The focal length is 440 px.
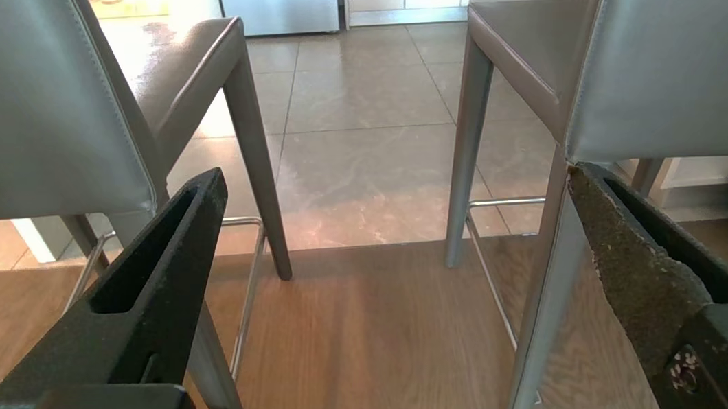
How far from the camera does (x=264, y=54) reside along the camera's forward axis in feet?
7.17

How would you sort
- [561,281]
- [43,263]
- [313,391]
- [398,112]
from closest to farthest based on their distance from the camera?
[561,281]
[313,391]
[43,263]
[398,112]

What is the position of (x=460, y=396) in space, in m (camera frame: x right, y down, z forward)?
(0.171, 0.337, 0.779)

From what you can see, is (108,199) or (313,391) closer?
(108,199)

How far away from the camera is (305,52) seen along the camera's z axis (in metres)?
2.18

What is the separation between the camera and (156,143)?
1.236 ft

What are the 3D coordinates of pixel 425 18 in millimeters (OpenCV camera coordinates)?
(351, -1049, 2464)

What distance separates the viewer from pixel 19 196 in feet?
1.10

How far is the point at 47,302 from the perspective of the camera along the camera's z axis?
0.98 meters

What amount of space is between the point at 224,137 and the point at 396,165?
0.64 meters

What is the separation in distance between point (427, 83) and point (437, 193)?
762 millimetres

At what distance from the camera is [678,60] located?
0.33m

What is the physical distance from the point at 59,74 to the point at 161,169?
0.11 m

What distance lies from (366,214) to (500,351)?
489 mm

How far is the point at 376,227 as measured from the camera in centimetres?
113.3

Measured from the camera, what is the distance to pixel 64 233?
111.3 centimetres

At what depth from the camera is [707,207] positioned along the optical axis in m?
1.11

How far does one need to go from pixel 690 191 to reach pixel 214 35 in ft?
3.80

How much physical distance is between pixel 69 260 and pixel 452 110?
4.189ft

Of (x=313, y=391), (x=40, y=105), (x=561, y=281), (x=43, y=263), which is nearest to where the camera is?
(x=40, y=105)

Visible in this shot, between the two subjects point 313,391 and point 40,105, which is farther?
point 313,391

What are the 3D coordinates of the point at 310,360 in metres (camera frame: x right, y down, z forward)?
(-0.100, 0.297, 0.849)

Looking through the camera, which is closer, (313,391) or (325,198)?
(313,391)
